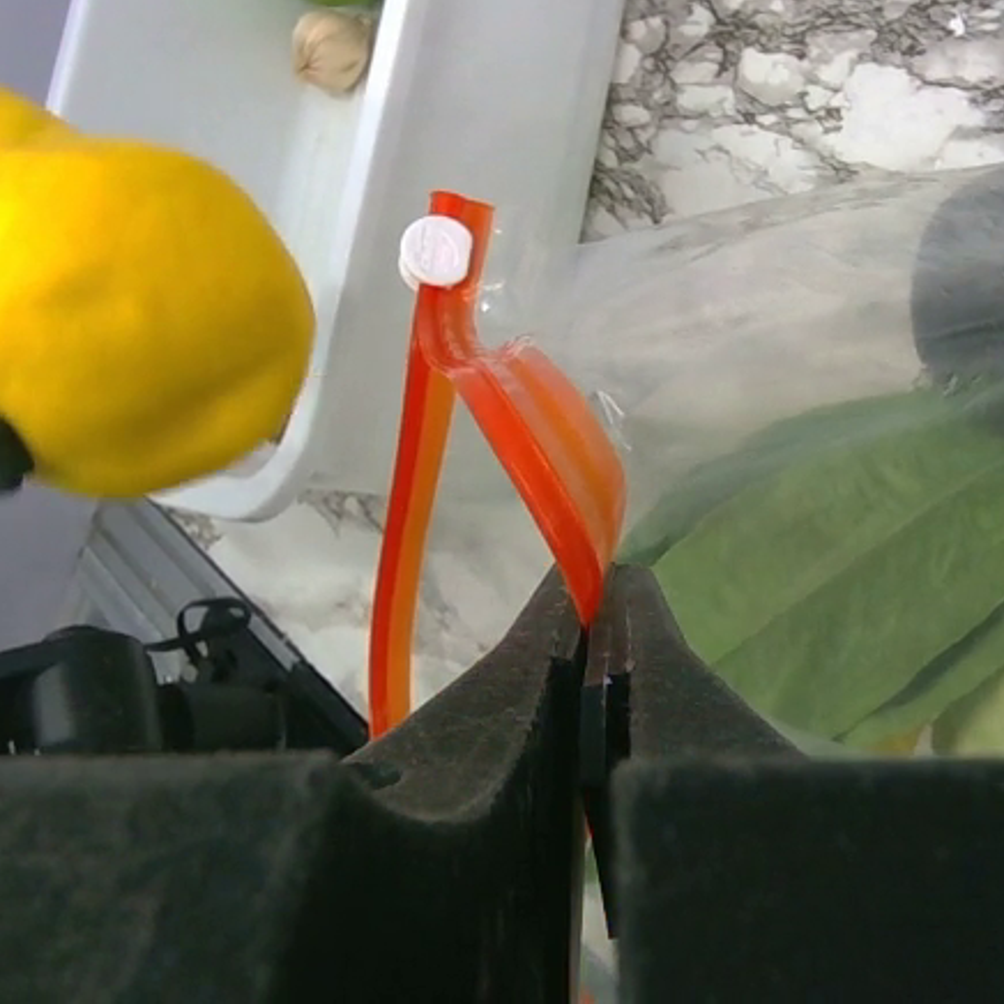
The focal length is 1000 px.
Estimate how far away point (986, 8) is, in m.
0.38
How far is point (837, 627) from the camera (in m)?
0.27
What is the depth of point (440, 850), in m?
0.04
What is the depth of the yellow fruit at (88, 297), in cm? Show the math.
True size ≈ 5.7 cm
Opposite edges: (32, 455), (144, 143)
Size in pixels = √((144 − 32)² + (455 − 143)²) = 331 px
Distance from the camera = focal length × true size ÷ size in pixels = 1000 × 5.7 ÷ 331 = 17.2 cm
